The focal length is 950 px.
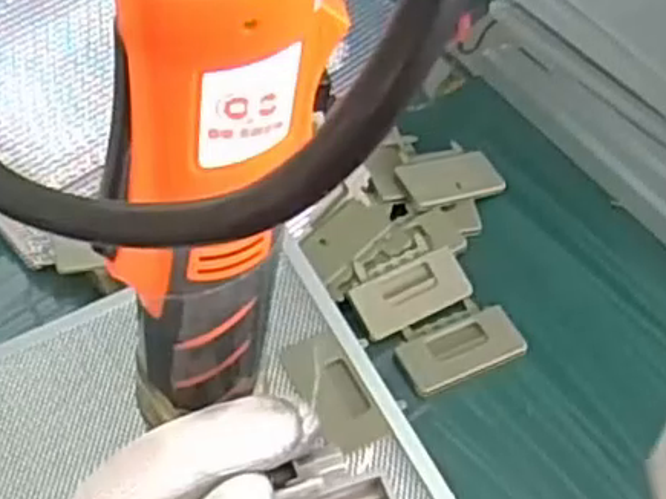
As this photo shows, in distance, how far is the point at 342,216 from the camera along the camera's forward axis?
2.371 ft

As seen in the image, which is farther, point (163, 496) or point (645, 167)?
point (645, 167)

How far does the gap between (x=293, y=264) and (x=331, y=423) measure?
12.4cm

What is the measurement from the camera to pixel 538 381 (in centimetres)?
92.4

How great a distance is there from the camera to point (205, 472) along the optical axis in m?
0.21

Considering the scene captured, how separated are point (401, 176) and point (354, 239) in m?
0.07

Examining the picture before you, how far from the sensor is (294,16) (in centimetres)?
17.5

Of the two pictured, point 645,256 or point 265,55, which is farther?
point 645,256

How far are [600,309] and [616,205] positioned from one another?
0.11 m

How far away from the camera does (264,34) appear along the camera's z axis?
0.17 meters

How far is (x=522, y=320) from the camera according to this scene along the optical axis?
921mm

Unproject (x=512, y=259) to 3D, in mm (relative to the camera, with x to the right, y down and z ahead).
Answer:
(170, 11, 899)

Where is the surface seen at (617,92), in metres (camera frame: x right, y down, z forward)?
(0.212, -0.115, 0.713)

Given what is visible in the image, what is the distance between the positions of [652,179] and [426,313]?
20.5 centimetres

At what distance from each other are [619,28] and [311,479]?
539mm

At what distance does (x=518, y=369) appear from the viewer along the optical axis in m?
0.94

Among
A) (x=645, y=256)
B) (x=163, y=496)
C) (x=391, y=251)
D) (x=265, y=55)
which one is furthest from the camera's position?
(x=645, y=256)

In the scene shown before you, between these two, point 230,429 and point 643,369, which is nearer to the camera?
point 230,429

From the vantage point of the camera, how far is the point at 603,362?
852 millimetres

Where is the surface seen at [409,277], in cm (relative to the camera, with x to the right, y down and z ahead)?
(5.5, 2.1, 68.0)

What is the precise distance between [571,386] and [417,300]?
29.2 centimetres

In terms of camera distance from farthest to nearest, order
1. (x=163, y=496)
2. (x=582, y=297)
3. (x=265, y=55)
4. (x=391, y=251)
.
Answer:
1. (x=582, y=297)
2. (x=391, y=251)
3. (x=163, y=496)
4. (x=265, y=55)

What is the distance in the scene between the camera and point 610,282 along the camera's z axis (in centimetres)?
80.7
